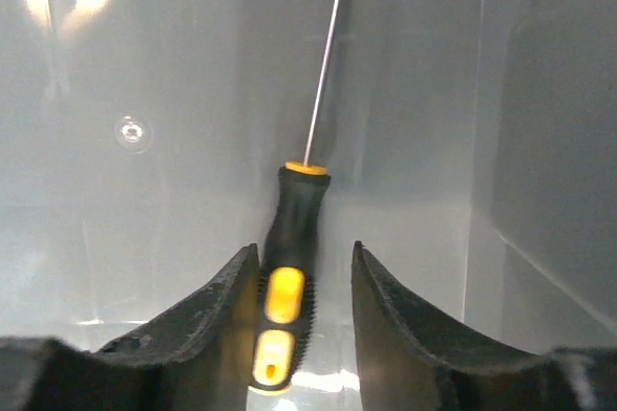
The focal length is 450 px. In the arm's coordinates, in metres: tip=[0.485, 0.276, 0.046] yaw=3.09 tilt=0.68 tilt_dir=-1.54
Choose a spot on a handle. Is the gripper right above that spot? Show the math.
Handle: at (293, 229)
Where the gripper would land: (304, 258)
Offset right in the image ≈ -0.004 m
Offset up in the image ≈ 0.010 m
Image right, in the arm's axes = (cos(yaw), sin(yaw)) = (cos(3.09), sin(3.09)) = (-0.999, 0.052)
Image up, in the arm's axes = (-sin(yaw), cos(yaw)) = (-0.052, -0.999)
Move = offset right * image right + offset up * image up = -0.004 * (-0.999, 0.052) + 0.010 * (-0.052, -0.999) = (0.003, -0.010) m
New position = tip + move = (0.485, 0.276) + (0.003, -0.010) = (0.488, 0.266) m
Length of the move = sqrt(0.003^2 + (-0.010)^2) = 0.010 m
Lined up (within 0.02 m)? 0.010 < 0.02, so yes
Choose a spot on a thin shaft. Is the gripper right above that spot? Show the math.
Thin shaft: at (325, 61)
Where the gripper would land: (304, 258)
Offset right in the image ≈ 0.006 m
Offset up in the image ≈ 0.064 m
Image right, in the arm's axes = (cos(yaw), sin(yaw)) = (cos(3.09), sin(3.09)) = (-0.999, 0.052)
Image up, in the arm's axes = (-sin(yaw), cos(yaw)) = (-0.052, -0.999)
Move = offset right * image right + offset up * image up = 0.006 * (-0.999, 0.052) + 0.064 * (-0.052, -0.999) = (-0.009, -0.064) m
New position = tip + move = (0.485, 0.276) + (-0.009, -0.064) = (0.476, 0.212) m
Length of the move = sqrt((-0.009)^2 + (-0.064)^2) = 0.065 m
Lined up (within 0.02 m)? 0.065 >= 0.02, so no
